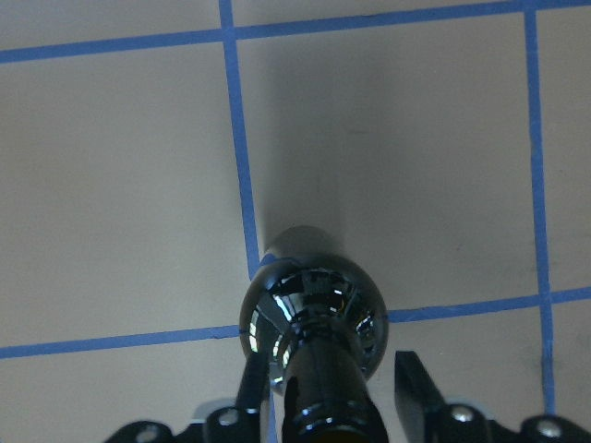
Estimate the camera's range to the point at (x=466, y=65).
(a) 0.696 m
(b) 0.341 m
(b) 0.341 m
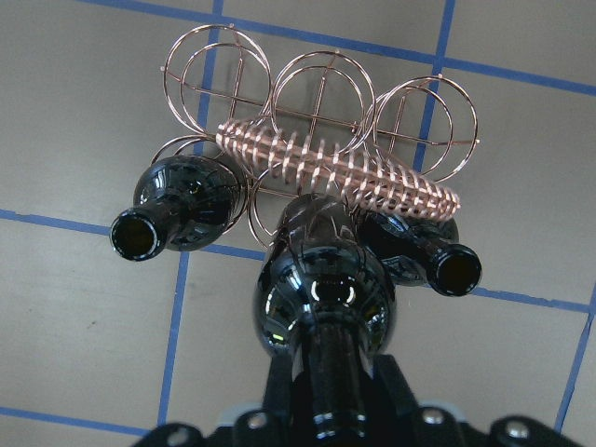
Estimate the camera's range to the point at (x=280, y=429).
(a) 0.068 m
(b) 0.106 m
(b) 0.106 m
